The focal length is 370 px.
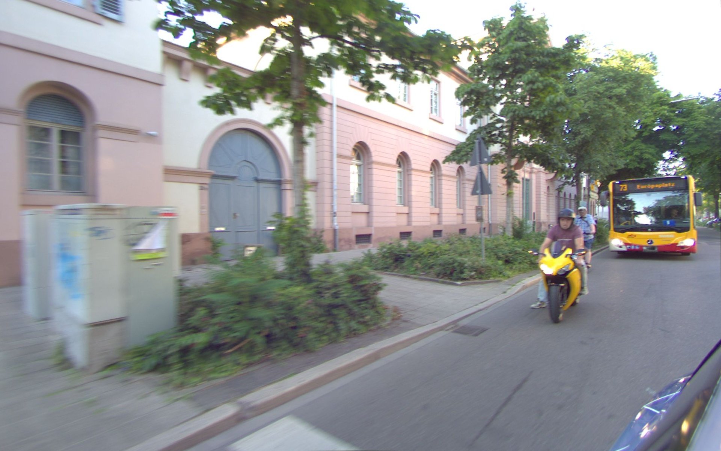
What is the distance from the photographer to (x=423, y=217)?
60.6ft

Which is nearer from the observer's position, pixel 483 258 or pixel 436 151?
pixel 483 258

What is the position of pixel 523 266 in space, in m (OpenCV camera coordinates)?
(4.57, 1.19, 10.16)

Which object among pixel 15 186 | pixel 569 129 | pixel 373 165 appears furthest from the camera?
pixel 569 129

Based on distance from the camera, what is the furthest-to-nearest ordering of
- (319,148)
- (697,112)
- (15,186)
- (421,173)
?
(697,112) > (421,173) > (319,148) > (15,186)

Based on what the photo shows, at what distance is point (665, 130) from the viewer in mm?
29755

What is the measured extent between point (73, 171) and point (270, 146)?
5.42m

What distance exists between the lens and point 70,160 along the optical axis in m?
8.13

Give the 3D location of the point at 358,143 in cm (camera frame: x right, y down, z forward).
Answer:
(11, -303, 1512)

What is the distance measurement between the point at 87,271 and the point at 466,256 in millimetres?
7876

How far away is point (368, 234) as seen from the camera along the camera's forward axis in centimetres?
1525

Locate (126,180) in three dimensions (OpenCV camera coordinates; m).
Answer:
(-5.23, -0.90, 8.51)

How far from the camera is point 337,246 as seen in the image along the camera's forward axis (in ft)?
44.4

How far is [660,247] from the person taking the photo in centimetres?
1319

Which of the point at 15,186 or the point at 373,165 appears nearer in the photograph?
the point at 15,186

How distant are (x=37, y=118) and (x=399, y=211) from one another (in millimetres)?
12958

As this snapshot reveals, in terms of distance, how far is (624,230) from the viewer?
14081 mm

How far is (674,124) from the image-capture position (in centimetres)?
2894

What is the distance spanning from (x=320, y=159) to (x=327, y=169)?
40 cm

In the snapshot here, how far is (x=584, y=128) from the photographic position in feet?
59.9

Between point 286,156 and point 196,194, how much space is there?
3.36 meters

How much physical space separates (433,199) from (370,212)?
5.97 metres

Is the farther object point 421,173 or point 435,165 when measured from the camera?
point 435,165
